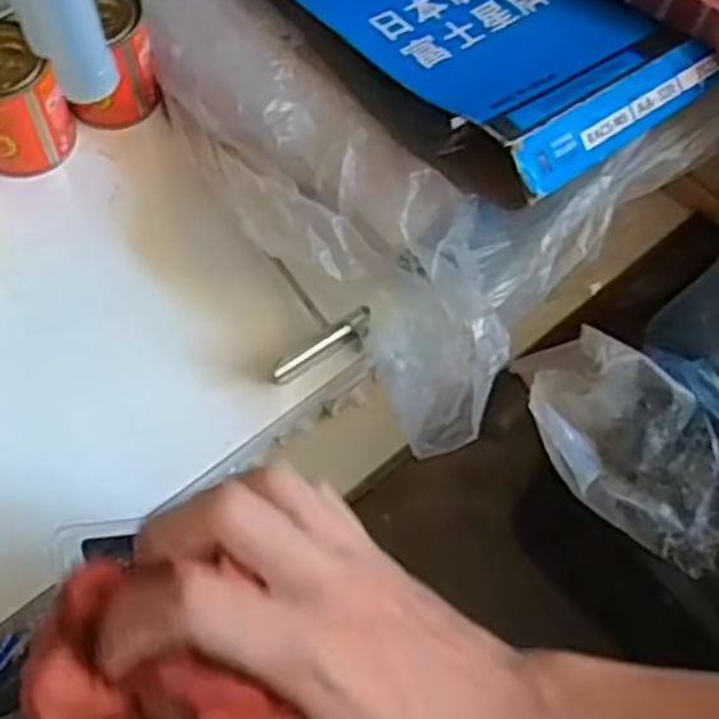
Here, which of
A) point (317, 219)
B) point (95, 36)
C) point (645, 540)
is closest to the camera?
point (95, 36)

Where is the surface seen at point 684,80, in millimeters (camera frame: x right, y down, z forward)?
(178, -154, 465)

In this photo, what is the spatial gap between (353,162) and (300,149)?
0.108 feet

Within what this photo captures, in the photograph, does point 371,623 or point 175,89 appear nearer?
point 371,623

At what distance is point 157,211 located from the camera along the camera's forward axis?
47.8cm

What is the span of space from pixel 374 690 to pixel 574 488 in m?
0.344

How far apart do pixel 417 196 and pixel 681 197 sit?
48.7cm

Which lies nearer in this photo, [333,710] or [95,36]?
[333,710]

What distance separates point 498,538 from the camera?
764 millimetres

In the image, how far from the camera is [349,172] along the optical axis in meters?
0.437

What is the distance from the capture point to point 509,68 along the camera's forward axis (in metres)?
0.448

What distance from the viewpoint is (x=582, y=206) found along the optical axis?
443 millimetres

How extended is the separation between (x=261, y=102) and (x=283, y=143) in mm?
28

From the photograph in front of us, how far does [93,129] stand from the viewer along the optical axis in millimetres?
498

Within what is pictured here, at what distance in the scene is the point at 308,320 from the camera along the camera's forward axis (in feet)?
1.442

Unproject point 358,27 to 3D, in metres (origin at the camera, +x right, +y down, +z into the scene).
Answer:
(-0.001, -0.185, 0.461)

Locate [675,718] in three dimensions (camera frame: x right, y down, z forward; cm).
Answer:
(10.0, 11.3, 28.3)

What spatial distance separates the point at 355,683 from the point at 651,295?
67.8 centimetres

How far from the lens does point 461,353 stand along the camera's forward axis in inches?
15.71

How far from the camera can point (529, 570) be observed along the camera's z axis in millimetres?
745

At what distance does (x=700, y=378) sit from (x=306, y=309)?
27.4cm

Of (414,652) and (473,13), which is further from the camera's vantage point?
(473,13)

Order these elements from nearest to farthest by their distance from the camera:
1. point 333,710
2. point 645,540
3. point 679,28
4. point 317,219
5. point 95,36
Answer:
point 333,710, point 95,36, point 317,219, point 679,28, point 645,540
